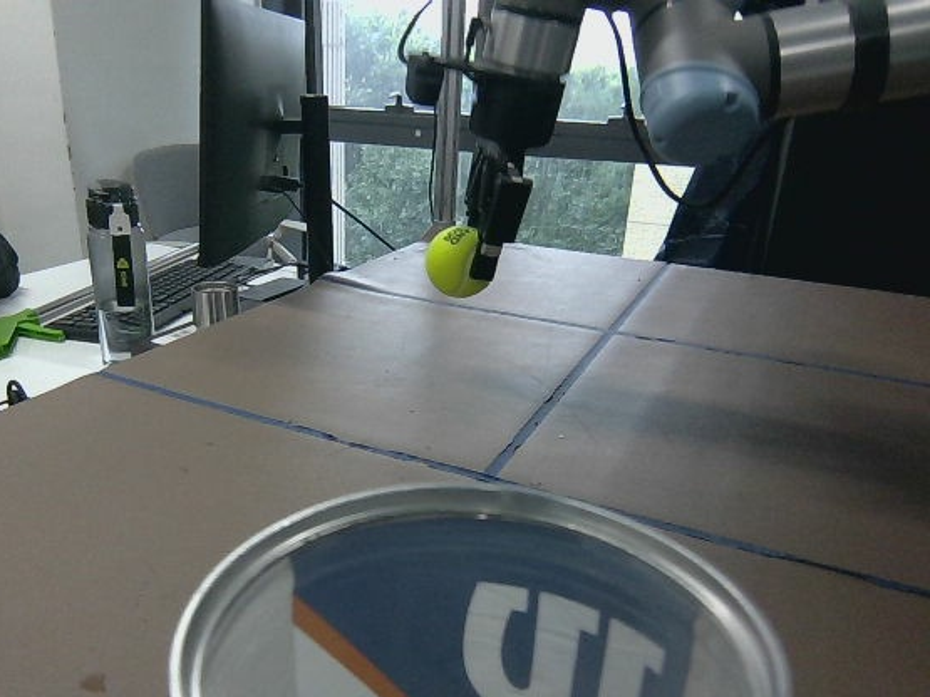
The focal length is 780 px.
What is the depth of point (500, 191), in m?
0.639
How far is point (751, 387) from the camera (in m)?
0.754
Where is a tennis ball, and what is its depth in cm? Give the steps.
Location: (451, 250)
Edges: (447, 228), (461, 297)
Apparent size = √((461 - 447)² + (297 - 228)²) = 70 px
Real size ≈ 6.4 cm
Distance from the camera = focal length · real size / apparent size = 780 · 6.4 / 70 = 71.3 cm
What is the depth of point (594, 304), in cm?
101.1
